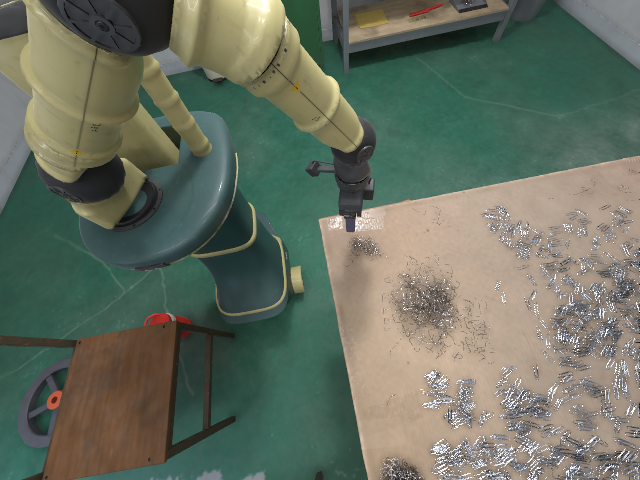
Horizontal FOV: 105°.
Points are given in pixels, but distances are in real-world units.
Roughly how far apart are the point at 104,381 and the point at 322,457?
0.93m

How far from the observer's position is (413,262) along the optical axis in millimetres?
659

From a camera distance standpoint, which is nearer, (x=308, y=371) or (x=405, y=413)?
(x=405, y=413)

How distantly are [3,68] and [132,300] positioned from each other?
1.46 m

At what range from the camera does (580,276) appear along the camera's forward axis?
23.64 inches

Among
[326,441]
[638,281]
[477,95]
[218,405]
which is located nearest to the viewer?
[638,281]

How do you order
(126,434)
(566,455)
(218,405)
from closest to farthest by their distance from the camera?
(566,455)
(126,434)
(218,405)

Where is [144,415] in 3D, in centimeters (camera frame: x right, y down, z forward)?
(-55.7, 55.7, 78.7)

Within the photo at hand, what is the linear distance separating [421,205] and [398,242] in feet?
0.47

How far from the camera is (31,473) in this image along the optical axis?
1195 mm

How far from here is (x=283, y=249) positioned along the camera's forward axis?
51.53 inches

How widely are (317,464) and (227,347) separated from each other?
27.01 inches

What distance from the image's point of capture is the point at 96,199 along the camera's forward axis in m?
0.44

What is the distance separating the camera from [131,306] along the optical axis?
59.38 inches

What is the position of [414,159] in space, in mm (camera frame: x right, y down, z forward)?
(669, -570, 1755)

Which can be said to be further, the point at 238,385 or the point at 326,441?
the point at 238,385

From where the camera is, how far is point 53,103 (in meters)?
0.24

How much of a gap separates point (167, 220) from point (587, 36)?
349.4cm

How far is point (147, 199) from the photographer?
53.7cm

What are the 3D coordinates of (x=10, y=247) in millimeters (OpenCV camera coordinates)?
(-2255, 55, 1806)

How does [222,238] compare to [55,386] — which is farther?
[55,386]

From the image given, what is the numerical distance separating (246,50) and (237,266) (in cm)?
92.4

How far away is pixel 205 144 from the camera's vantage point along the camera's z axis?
565 millimetres
